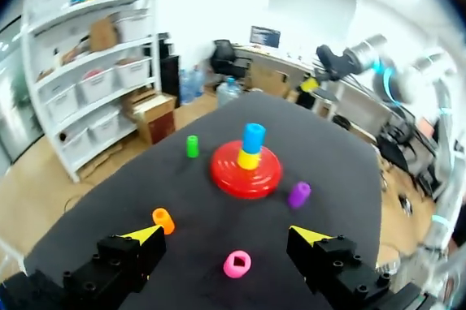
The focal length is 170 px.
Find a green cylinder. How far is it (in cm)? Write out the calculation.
Position in the image: (192, 142)
Opposite edges: (192, 135), (192, 157)
Apparent size = 157 − 135 = 22 px
True size ≈ 5.7 cm
Distance = focal length × true size ÷ apparent size = 170 × 5.7 ÷ 22 = 44.0 cm
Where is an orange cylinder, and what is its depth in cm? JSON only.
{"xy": [161, 217], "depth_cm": 26.9}
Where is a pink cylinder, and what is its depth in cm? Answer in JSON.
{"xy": [237, 264], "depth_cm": 24.0}
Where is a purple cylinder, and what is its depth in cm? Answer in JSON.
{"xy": [300, 191], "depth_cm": 33.5}
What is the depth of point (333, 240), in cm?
7.5
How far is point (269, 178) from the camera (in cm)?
38.7
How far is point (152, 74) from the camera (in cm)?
141.5
